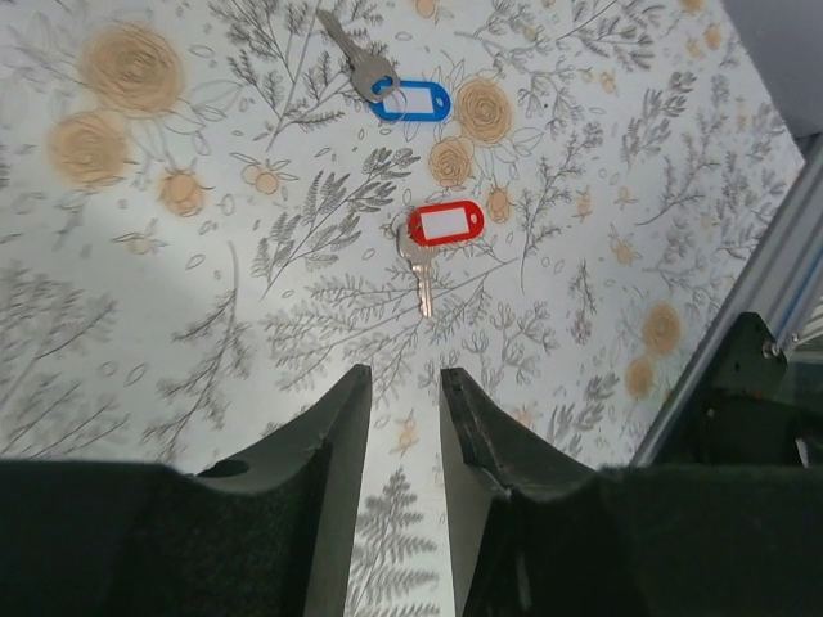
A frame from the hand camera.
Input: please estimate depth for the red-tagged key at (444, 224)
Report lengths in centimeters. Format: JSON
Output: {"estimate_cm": 28.2}
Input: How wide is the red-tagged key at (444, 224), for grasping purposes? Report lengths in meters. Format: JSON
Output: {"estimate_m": 0.022}
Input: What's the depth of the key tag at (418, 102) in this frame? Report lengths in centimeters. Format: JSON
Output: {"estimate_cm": 27.5}
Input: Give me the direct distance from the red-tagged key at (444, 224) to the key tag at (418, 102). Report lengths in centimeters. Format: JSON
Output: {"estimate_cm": 6.8}
